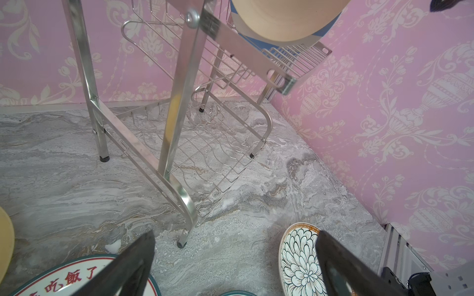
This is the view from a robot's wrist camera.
The dish rack located at 155,130: nearer than 0.18 meters to the end effector's fingertips? (Y/N)
Answer:
N
